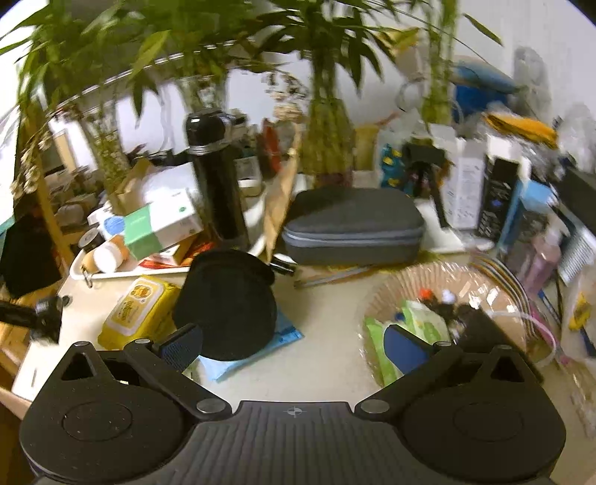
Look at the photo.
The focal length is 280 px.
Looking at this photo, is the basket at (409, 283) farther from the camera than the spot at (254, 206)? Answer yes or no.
No
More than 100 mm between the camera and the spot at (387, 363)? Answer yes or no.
Yes
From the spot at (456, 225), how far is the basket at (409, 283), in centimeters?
Best guess: 17.8 cm.
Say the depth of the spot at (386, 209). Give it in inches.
Its depth is about 15.5 in.
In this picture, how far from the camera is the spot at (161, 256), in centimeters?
The spot at (161, 256) sits about 44.4 cm away.
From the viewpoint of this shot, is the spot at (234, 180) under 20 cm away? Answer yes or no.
No
